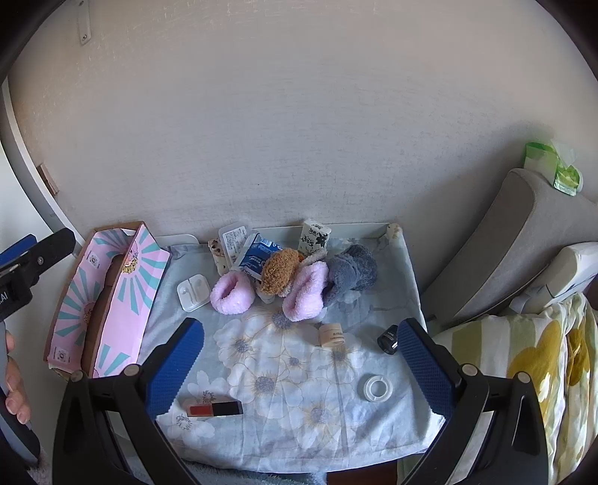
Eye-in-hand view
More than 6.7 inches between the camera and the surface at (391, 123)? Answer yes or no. yes
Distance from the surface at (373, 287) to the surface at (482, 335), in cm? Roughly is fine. 30 centimetres or so.
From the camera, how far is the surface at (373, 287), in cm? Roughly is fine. 36 centimetres or so.
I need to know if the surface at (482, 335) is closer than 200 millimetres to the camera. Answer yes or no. no
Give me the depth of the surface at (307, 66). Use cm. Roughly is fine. It's 19 centimetres away.
